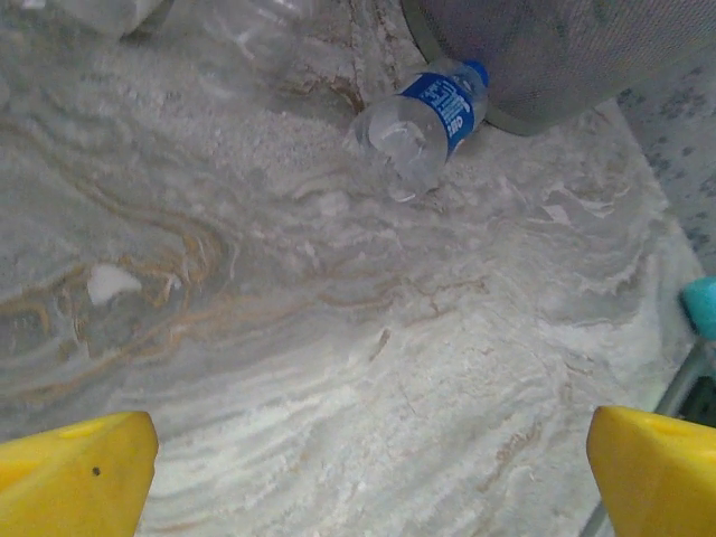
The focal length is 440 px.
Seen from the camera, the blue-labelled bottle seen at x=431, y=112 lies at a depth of 25.9 cm.
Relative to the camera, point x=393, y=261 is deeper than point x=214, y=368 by 7.5 cm.
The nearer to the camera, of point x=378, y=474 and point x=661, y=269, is point x=378, y=474.
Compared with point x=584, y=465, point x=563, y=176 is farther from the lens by 9.2 cm.
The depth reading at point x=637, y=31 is 26.6 cm.
